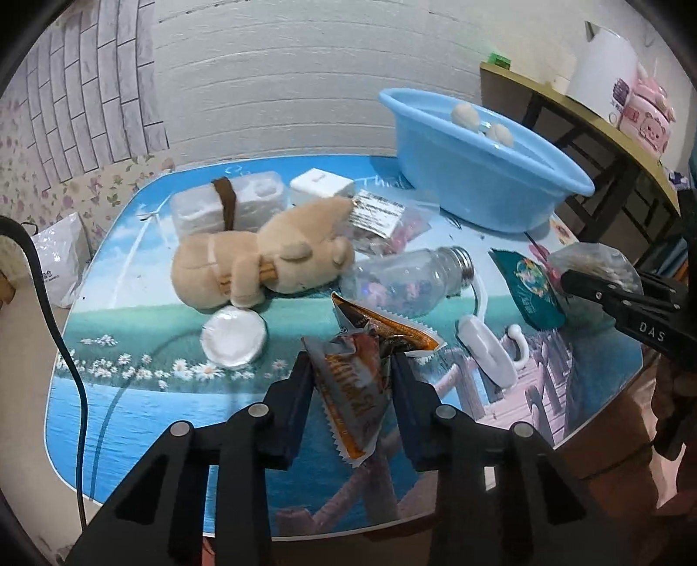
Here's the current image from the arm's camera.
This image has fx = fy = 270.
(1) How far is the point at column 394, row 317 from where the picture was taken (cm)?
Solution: 13.0 cm.
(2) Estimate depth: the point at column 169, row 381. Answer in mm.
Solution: 122 mm.
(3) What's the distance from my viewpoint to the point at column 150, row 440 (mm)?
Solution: 98 mm.
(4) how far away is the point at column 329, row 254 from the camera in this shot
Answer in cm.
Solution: 14.0 cm.
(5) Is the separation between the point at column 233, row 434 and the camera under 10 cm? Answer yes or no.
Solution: Yes.
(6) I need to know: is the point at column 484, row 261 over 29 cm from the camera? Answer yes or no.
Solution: No.
